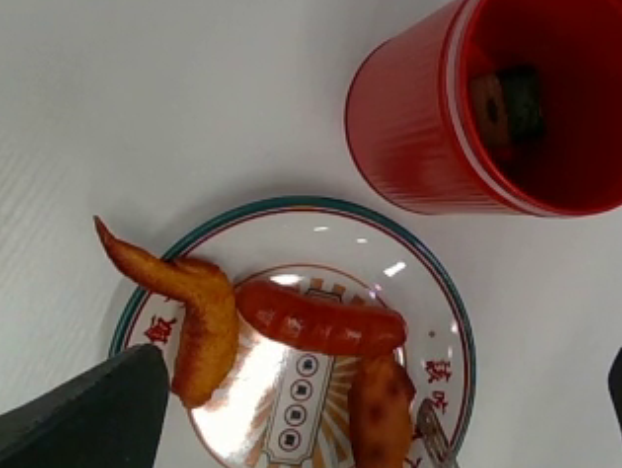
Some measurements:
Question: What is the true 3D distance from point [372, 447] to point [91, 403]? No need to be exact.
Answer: Roughly 32 cm

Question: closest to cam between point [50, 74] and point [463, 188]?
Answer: Point [463, 188]

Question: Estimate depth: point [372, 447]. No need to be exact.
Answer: Roughly 42 cm

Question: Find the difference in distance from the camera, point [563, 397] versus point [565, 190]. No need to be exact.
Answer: Roughly 12 cm

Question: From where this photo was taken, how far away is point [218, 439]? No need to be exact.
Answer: Roughly 41 cm

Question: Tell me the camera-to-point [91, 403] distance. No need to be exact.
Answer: Roughly 12 cm

